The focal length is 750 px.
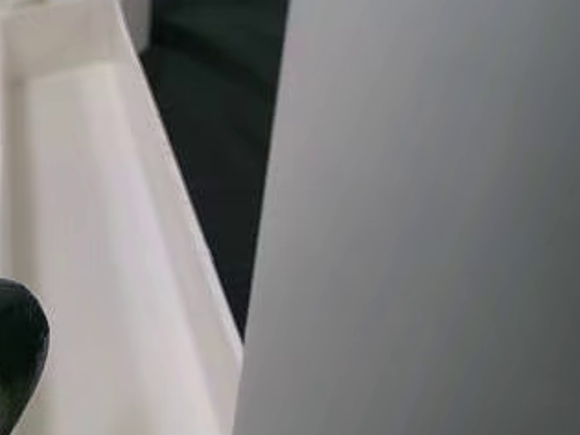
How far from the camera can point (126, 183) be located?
238 millimetres

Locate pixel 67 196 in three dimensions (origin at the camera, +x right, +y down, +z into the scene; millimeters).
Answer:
(-70, -7, 227)

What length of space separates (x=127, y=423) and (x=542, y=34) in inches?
5.27

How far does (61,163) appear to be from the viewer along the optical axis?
0.799ft

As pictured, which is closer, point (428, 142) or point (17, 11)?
point (428, 142)

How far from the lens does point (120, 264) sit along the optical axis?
0.664 feet

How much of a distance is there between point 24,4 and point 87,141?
0.085 metres

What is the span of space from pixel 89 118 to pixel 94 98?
0.016 m

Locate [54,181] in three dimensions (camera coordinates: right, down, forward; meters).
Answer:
(-0.076, -0.012, 0.233)

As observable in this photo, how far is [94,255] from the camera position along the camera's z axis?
0.204 metres

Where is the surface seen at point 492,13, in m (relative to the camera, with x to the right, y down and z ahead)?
(0.012, -0.012, 0.046)

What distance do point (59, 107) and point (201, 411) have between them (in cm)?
15.7

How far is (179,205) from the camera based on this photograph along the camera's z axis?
0.683ft

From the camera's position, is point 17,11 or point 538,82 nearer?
point 538,82

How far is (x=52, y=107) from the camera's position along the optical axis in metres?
0.276

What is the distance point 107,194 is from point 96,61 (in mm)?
98

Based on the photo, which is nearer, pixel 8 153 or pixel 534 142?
pixel 534 142

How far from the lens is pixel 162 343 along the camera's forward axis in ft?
0.592

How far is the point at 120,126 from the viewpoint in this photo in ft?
0.880

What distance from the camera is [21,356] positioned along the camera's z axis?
83 millimetres
